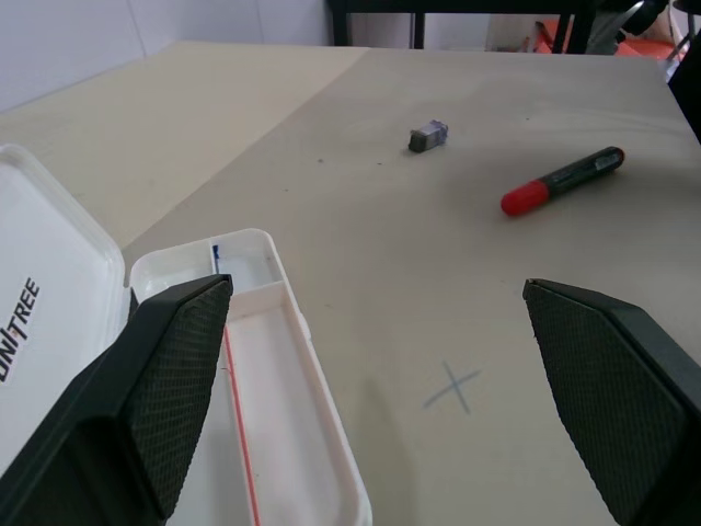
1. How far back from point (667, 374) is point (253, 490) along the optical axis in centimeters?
Something like 10 cm.
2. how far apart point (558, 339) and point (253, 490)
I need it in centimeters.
Estimated: 13 cm.
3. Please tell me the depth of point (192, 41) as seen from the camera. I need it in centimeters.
Maybe 84 cm.
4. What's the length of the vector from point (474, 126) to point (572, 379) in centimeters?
roughly 40 cm
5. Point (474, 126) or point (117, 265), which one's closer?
Point (117, 265), I think.
